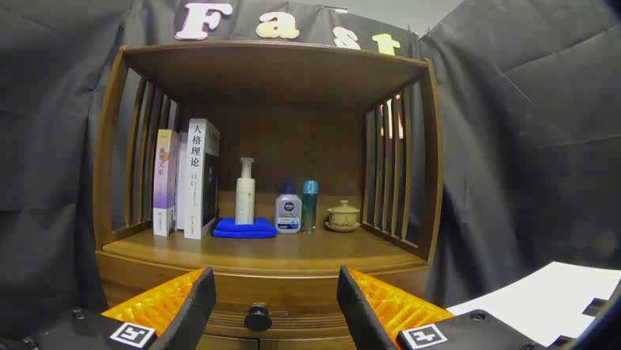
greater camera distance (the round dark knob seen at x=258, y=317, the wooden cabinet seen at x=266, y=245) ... The wooden cabinet
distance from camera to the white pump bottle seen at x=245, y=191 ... 22.6 inches
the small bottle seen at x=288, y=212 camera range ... 23.0 inches
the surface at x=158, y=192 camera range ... 17.4 inches
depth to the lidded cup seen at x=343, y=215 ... 24.2 inches
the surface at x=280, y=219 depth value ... 22.9 inches
